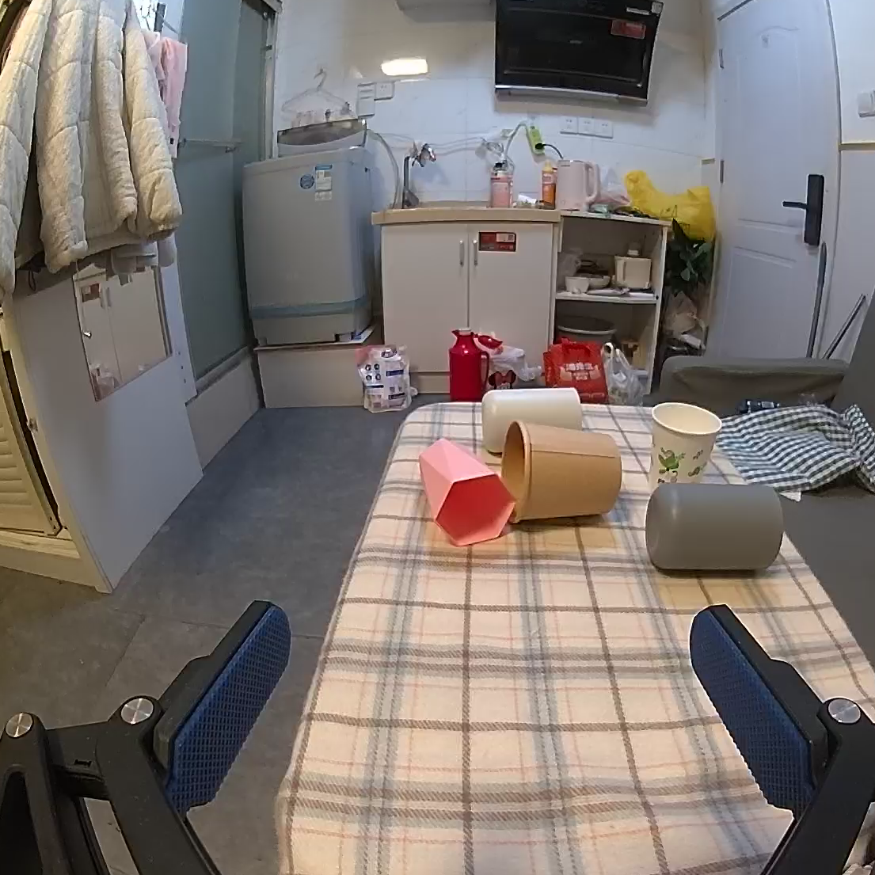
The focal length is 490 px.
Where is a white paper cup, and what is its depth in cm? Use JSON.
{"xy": [683, 443], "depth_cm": 42.9}
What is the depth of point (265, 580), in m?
1.074
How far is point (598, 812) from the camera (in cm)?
20.3
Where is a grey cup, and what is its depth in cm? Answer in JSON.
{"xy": [715, 526], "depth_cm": 34.1}
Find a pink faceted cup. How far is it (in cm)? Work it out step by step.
Pixel: (464, 491)
Edges: (431, 516), (492, 469)
Span in the image = √((492 − 431)² + (516 − 469)²) = 77 px
Actual span ≈ 6.1 cm
Depth = focal length × actual span ÷ span in the image = 490 × 6.1 ÷ 77 = 38.8 cm
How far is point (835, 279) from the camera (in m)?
1.170
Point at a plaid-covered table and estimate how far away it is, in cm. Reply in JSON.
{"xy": [507, 703], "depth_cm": 27.0}
